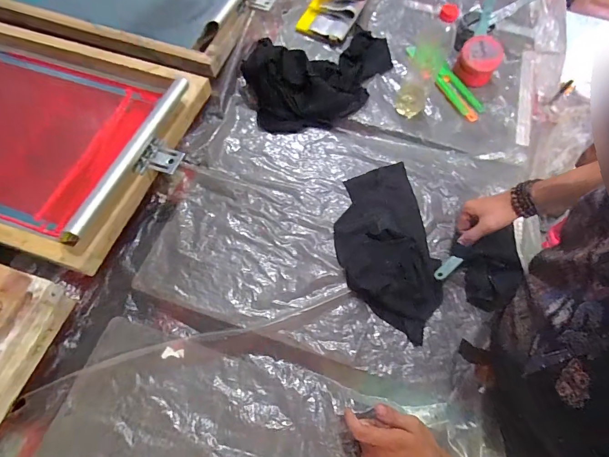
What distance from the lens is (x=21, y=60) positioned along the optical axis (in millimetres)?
836

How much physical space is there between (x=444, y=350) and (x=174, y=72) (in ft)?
2.532

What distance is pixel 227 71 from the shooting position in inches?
31.76

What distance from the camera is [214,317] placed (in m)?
0.580

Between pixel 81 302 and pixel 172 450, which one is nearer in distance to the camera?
pixel 172 450

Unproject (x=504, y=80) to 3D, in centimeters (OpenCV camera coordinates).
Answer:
(50.2, -37.1, 86.9)

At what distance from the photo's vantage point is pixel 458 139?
77.8 centimetres

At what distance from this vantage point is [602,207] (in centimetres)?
29.5

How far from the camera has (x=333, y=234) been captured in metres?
0.658

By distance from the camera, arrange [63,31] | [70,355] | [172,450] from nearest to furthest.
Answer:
1. [172,450]
2. [70,355]
3. [63,31]

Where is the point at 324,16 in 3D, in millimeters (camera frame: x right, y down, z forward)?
(52, -547, 895)

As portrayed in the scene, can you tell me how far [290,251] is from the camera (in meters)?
0.639

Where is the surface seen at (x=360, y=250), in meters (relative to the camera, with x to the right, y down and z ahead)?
(0.105, 0.041, 0.648)

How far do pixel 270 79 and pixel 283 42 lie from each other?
0.650 feet

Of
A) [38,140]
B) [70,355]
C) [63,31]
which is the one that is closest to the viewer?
[70,355]

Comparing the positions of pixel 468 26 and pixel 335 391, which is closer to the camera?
pixel 335 391

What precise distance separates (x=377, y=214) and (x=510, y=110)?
45.1 centimetres

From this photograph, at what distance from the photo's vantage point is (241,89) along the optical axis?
32.39 inches

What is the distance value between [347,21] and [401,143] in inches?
14.90

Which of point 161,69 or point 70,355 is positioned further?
point 161,69

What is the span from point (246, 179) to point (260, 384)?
0.385 metres

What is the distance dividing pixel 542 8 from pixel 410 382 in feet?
3.443

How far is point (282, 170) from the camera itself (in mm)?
723
